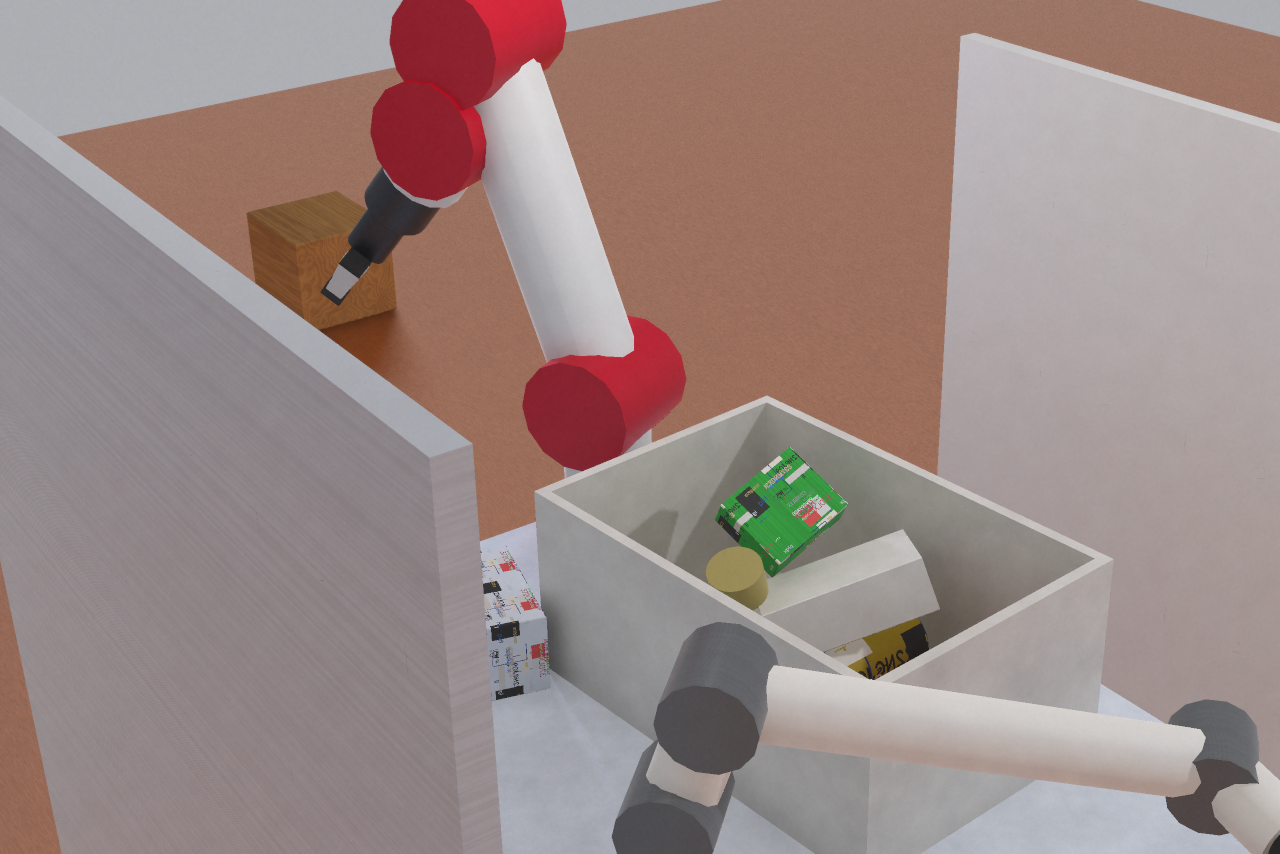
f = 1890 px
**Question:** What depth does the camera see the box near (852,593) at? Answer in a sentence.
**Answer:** I'd estimate 1.47 m.

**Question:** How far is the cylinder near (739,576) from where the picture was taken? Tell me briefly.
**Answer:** Roughly 1.49 m from the viewpoint.

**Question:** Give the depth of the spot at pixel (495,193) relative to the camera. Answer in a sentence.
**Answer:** I'd estimate 1.64 m.

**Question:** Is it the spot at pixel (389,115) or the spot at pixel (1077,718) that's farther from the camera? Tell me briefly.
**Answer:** Probably the spot at pixel (389,115).

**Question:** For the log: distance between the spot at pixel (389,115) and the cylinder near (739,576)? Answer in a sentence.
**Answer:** They're about 0.51 m apart.

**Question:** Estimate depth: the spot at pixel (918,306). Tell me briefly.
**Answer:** Maybe 4.46 m.

